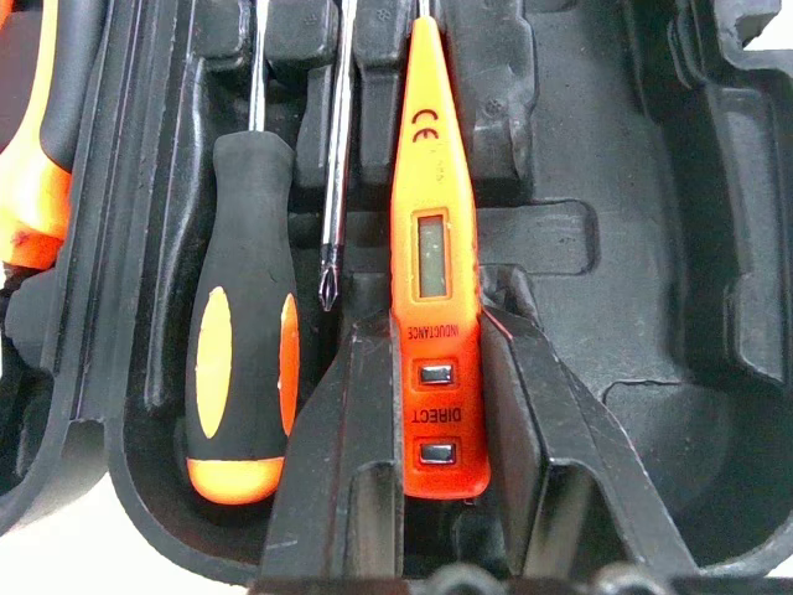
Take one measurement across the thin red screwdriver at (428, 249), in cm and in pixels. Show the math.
True size: about 1.6 cm
Edge pixels: (392, 252), (476, 247)
Size in the image = sqrt((476 - 392)^2 + (252 - 247)^2) = 84 px
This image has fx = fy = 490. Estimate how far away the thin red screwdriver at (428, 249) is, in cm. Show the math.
Depth = focal length * true size / size in the image = 490 * 1.6 / 84 = 9.3 cm
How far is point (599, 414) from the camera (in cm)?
6.5
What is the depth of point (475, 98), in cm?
10.6
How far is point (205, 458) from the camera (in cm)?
9.4
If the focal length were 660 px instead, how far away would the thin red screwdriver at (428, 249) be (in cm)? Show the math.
Depth = focal length * true size / size in the image = 660 * 1.6 / 84 = 12.6 cm
